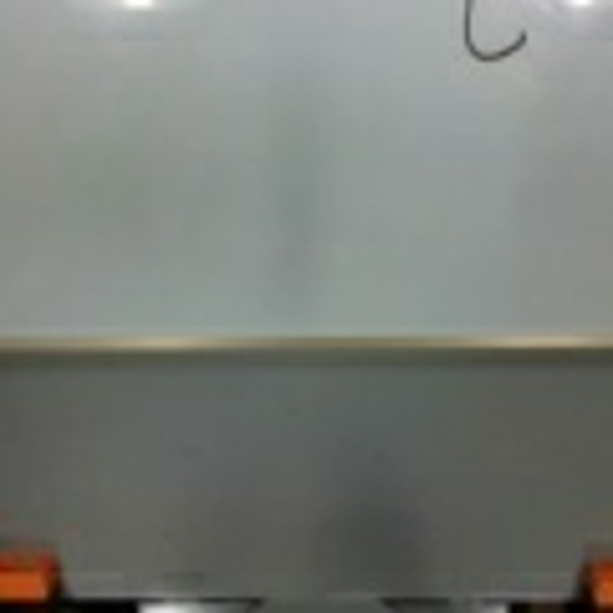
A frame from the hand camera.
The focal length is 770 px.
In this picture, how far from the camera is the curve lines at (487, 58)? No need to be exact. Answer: 29 centimetres
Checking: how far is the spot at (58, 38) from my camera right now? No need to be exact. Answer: 29 centimetres
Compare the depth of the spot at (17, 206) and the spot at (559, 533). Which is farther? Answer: the spot at (559, 533)
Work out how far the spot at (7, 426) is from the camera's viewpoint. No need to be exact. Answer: 35 centimetres
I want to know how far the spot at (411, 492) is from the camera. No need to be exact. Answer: 36 centimetres
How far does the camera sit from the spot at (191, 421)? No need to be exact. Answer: 35 centimetres
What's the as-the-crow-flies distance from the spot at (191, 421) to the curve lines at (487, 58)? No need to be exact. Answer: 19 centimetres
